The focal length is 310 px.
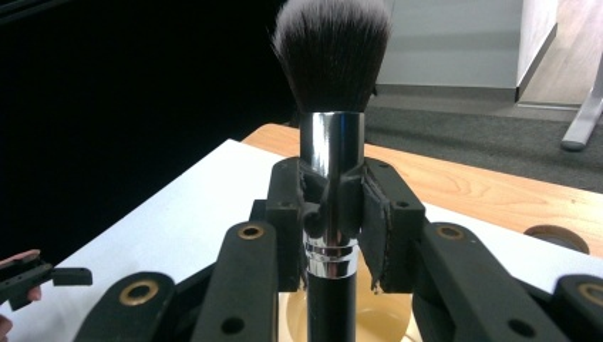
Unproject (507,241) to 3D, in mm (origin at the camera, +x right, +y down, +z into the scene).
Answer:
(193, 66, 288)

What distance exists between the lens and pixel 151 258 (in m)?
0.430

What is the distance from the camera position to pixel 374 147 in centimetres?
50.2

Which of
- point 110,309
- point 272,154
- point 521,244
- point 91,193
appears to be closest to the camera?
point 110,309

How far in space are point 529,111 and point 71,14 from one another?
1.791 metres

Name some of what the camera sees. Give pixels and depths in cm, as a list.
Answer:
- makeup brush (330, 134): 9.2 cm

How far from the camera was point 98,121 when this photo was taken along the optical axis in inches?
36.40

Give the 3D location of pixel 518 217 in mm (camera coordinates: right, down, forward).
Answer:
(231, 50, 326)

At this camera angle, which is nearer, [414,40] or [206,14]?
[206,14]

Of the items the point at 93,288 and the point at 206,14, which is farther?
the point at 206,14

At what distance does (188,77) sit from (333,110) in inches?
44.58

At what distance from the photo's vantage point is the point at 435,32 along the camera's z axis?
1556 mm

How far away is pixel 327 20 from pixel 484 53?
1727 millimetres

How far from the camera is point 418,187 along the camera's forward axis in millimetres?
403

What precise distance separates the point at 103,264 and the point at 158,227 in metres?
0.090

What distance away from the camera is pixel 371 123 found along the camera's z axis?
1767 mm

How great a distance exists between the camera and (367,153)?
1.626 ft

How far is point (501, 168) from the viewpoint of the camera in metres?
1.225
